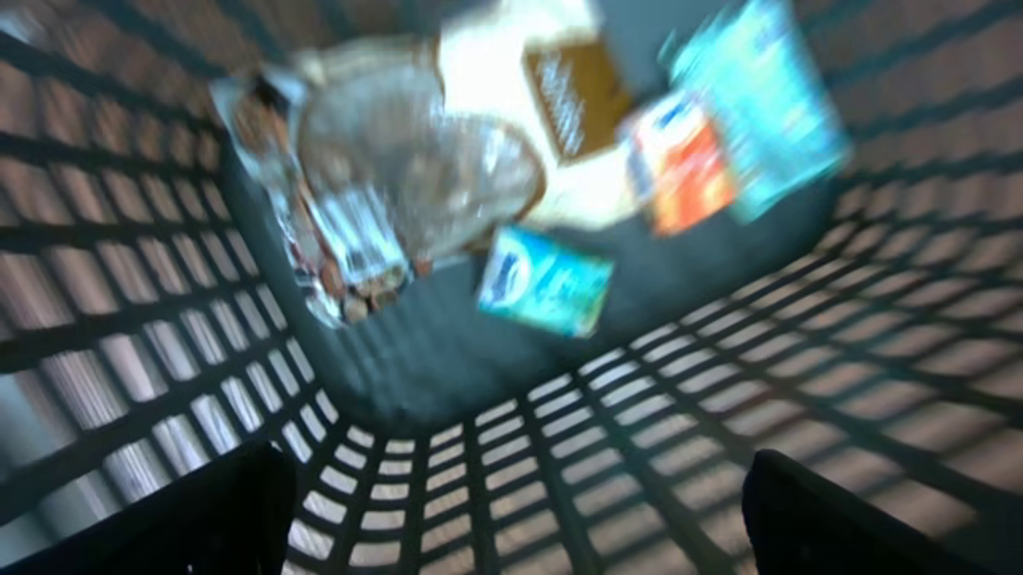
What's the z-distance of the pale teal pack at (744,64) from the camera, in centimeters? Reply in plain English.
The range from the camera to the pale teal pack at (744,64) is 31.1 cm.

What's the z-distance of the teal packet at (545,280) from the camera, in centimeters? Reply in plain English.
The range from the camera to the teal packet at (545,280) is 31.1 cm.

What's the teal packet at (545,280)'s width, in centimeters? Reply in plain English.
The true width of the teal packet at (545,280) is 5.1 cm.

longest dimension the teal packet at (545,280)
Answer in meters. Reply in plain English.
Measured end to end, the teal packet at (545,280) is approximately 0.075 m.

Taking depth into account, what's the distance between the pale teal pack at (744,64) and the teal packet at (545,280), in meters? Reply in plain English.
The pale teal pack at (744,64) and the teal packet at (545,280) sit about 0.177 m from each other.

